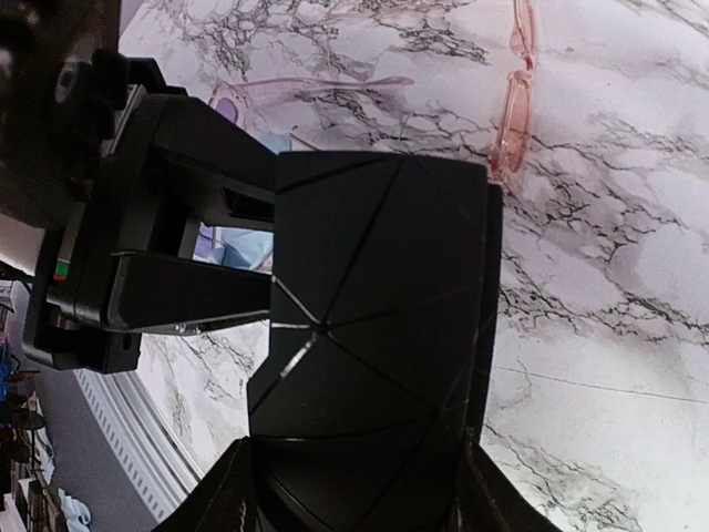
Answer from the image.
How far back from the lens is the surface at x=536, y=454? 17.6 cm or so.
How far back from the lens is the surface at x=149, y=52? 40.0 cm or so.
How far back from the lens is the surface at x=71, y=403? 40.8 cm or so.
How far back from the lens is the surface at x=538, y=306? 18.7 cm or so.
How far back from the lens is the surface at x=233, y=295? 9.9 cm or so.
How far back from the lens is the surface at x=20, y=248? 7.7 cm or so.
